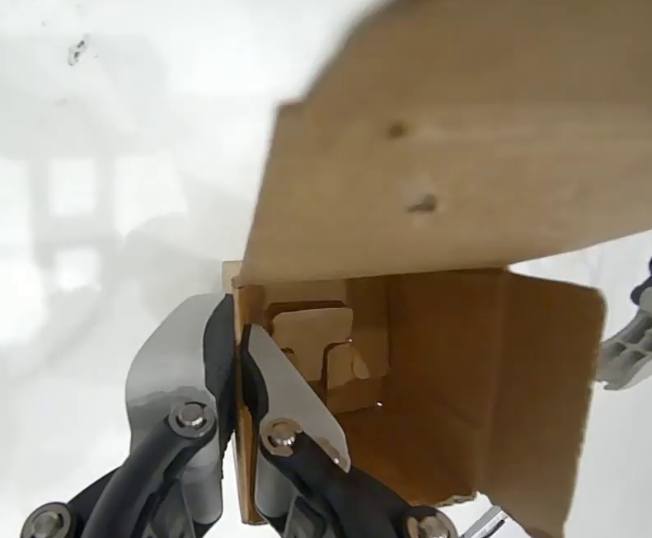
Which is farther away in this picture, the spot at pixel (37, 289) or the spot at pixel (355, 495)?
The spot at pixel (37, 289)
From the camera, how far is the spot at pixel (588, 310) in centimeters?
About 13.6cm
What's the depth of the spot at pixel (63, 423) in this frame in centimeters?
About 16.2cm
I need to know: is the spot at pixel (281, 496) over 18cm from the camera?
No
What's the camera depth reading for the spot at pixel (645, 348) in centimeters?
About 18.3cm
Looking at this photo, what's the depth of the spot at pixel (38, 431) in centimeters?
About 15.6cm
